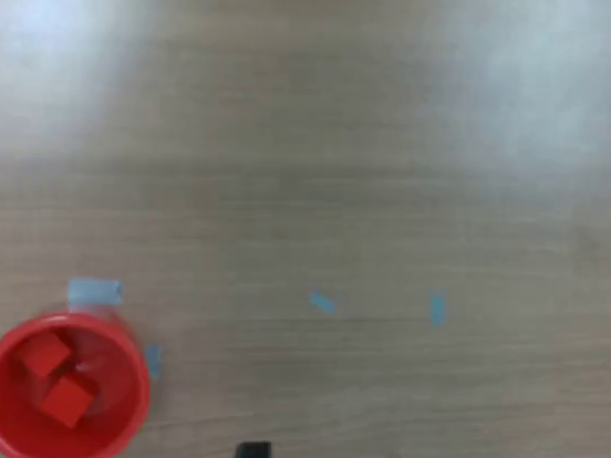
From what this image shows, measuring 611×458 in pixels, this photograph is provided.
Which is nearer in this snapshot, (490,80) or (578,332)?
(490,80)

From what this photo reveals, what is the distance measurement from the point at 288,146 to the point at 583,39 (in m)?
0.246

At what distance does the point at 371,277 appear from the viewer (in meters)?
0.510

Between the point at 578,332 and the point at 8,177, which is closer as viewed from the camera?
the point at 8,177

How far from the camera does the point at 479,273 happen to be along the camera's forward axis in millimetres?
529

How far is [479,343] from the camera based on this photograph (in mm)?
537

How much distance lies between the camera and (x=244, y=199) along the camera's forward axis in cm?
48.2

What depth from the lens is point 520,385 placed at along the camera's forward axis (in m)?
0.550

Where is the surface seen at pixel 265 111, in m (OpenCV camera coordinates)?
(-0.028, -0.083, 0.476)

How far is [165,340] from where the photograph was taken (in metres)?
0.484

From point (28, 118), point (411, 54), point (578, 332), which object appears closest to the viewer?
point (28, 118)

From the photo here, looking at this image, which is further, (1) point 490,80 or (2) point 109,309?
(1) point 490,80

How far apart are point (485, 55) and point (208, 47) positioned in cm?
20.5

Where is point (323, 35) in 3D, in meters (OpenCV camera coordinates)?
(0.013, -0.136, 0.478)

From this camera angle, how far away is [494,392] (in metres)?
0.545

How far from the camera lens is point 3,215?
450mm

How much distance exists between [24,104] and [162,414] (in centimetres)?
23.1

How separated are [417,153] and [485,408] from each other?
21.5 centimetres

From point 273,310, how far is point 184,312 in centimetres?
6.4

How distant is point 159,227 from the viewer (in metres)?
0.472

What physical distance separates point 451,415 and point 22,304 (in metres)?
0.330

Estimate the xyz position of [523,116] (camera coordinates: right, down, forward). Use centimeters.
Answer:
(16.7, -8.7, 51.9)

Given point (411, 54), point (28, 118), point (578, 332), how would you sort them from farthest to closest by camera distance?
point (578, 332) > point (411, 54) > point (28, 118)
